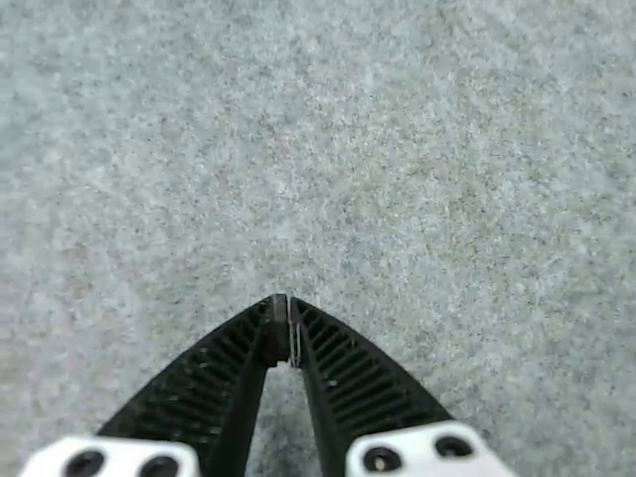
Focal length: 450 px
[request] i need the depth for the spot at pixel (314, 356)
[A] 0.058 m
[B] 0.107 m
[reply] [B]
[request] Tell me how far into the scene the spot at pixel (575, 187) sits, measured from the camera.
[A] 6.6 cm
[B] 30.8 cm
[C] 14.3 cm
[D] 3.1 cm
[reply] [C]
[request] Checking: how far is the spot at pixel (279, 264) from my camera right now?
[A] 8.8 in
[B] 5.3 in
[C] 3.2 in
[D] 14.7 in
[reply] [B]
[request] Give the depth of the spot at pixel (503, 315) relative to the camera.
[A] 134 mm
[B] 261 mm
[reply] [A]
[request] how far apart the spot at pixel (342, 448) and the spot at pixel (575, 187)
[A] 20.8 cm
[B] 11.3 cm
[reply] [B]
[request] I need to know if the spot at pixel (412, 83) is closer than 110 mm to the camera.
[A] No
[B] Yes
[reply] [A]
